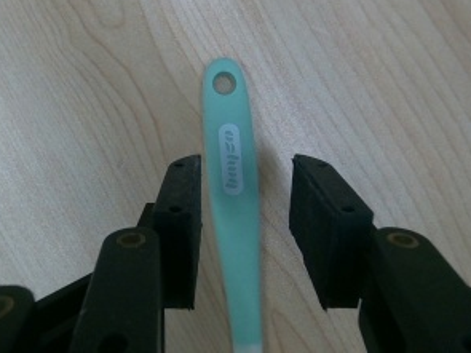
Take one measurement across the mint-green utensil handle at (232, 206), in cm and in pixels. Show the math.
True span ≈ 1.7 cm
Endpoints: (212, 208), (258, 204)
Apparent span = √((258 - 212)² + (208 - 204)²) = 46 px
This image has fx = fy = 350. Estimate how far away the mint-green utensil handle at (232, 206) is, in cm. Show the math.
Distance = focal length · true span / apparent span = 350 · 1.7 / 46 = 12.9 cm
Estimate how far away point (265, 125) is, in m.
0.126
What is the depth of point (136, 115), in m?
0.125
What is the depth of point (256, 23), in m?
0.123
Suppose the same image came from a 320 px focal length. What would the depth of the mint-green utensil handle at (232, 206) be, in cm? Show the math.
Distance = focal length · true span / apparent span = 320 · 1.7 / 46 = 11.8 cm
